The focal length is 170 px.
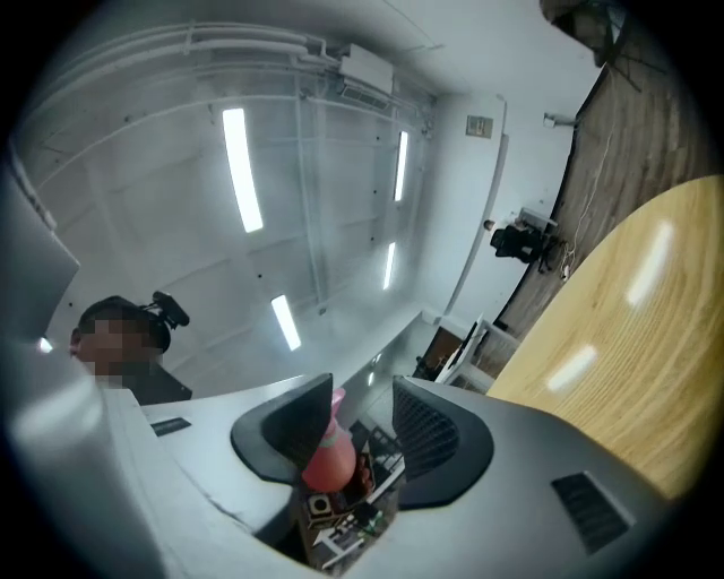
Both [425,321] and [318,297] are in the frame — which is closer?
[318,297]

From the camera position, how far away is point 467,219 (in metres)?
4.14

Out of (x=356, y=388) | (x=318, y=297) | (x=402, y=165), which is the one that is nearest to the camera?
(x=402, y=165)

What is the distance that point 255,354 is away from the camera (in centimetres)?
376.9

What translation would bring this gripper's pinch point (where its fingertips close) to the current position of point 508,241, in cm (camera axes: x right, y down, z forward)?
(256.1, -89.3, 226.9)

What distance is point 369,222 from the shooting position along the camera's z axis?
4.47m

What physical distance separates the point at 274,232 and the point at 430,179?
14.743 ft

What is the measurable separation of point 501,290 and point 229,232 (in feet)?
21.82

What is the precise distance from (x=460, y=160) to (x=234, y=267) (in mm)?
5875

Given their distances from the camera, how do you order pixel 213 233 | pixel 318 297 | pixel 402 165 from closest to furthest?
pixel 213 233 < pixel 402 165 < pixel 318 297

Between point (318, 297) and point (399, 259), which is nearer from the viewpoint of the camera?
point (318, 297)

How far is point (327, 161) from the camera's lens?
2880mm

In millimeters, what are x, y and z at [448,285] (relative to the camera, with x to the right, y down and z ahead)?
(2952, -140, 5432)

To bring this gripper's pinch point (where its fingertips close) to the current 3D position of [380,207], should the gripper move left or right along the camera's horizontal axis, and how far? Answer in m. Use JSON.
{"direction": "right", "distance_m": 0.530}

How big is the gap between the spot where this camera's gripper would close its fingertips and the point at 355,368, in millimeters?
5214

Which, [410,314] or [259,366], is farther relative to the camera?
[410,314]

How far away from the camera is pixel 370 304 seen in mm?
6315

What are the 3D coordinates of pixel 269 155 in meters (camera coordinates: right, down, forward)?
(-1.519, -2.228, 2.202)

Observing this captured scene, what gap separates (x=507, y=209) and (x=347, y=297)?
199.83 inches

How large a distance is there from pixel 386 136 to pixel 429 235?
3.16 meters

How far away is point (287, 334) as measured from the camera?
3166 millimetres

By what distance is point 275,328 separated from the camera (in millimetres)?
3974

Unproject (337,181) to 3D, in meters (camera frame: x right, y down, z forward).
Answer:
(-0.506, -2.304, 3.267)

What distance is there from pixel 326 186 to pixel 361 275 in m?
2.76

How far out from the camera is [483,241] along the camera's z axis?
405.9 cm

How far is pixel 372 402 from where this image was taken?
545.8 centimetres

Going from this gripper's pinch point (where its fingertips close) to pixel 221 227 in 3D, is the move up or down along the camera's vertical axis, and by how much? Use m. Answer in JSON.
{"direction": "up", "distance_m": 1.087}
